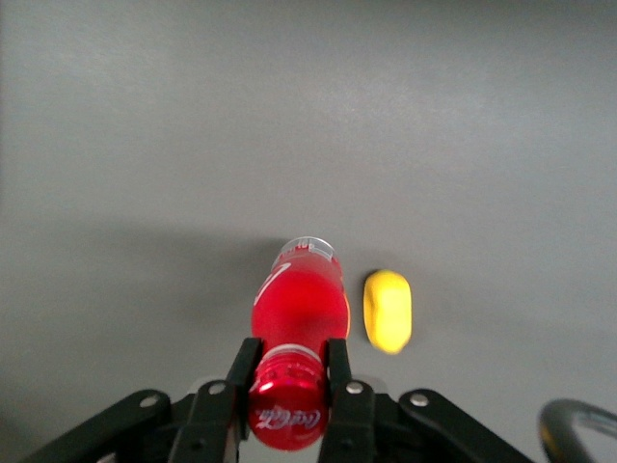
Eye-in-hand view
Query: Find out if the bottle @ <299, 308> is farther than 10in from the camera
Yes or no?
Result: no
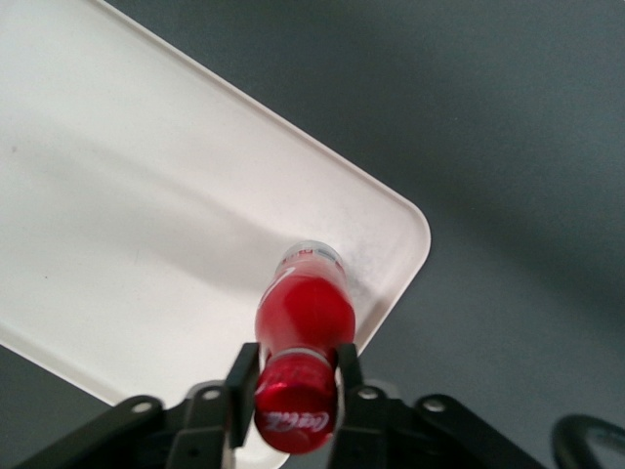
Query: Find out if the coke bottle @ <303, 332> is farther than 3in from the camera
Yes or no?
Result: yes
